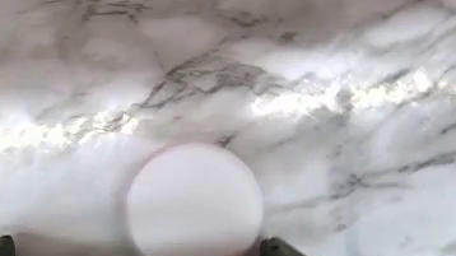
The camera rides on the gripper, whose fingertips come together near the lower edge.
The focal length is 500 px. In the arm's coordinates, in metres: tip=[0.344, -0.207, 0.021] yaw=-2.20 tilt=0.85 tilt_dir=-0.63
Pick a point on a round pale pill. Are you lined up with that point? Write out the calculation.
Round pale pill: at (194, 208)
Where the gripper would land if lowered straight down: (135, 250)
Gap right in the picture ≈ 0.019 m
Gap up in the picture ≈ 0.014 m
Picture right, in the arm's axes = (cos(yaw), sin(yaw)) = (cos(-2.20), sin(-2.20)) = (-0.589, -0.808)
Picture up, in the arm's axes = (-sin(yaw), cos(yaw)) = (0.808, -0.589)
Move = gap right × picture right + gap up × picture up = 0.019 × (-0.589, -0.808) + 0.014 × (0.808, -0.589) = (0.000, -0.024) m
New position = tip + move = (0.344, -0.207) + (0.000, -0.024) = (0.344, -0.231) m
Distance to move = √(0.000² + (-0.024)²) = 0.024 m
Lined up (within 0.02 m)? 0.024 ≥ 0.02, so no
